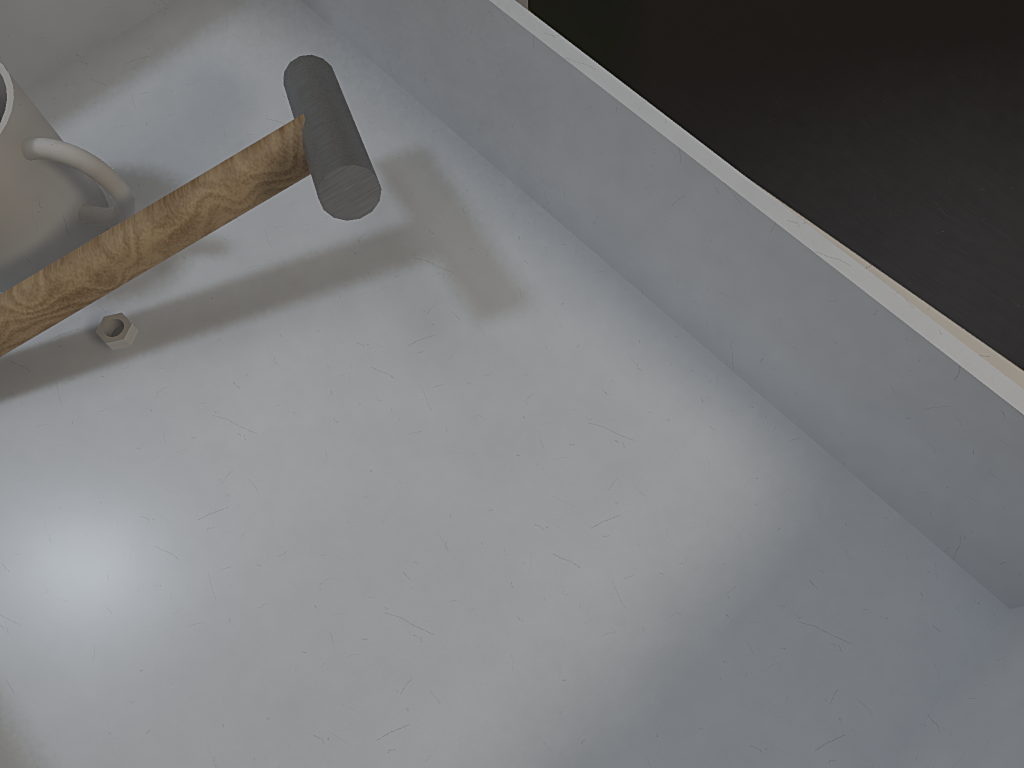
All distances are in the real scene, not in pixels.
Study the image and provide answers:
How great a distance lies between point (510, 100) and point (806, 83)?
1.428 meters

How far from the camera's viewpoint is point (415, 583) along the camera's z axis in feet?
1.216

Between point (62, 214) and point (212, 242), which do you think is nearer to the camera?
point (62, 214)

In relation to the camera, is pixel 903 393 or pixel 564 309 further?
pixel 564 309

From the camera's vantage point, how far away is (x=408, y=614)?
36.5 cm

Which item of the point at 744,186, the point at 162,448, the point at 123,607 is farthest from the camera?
the point at 162,448

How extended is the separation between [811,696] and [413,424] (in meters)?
0.222

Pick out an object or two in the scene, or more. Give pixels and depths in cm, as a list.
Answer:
- mug (48,190): 39.3 cm

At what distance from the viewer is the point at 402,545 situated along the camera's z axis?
0.378m

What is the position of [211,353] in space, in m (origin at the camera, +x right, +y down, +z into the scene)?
(-0.157, -0.016, 0.417)

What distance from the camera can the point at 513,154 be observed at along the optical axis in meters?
0.434

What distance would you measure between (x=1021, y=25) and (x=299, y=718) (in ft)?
6.462

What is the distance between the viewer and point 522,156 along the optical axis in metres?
0.427

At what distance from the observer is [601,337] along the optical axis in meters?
0.419

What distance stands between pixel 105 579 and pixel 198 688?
0.070m

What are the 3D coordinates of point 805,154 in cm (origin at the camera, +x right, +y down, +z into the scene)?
(56.8, -44.4, 154.1)

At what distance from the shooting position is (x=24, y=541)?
1.245ft

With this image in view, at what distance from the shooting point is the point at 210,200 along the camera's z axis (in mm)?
367
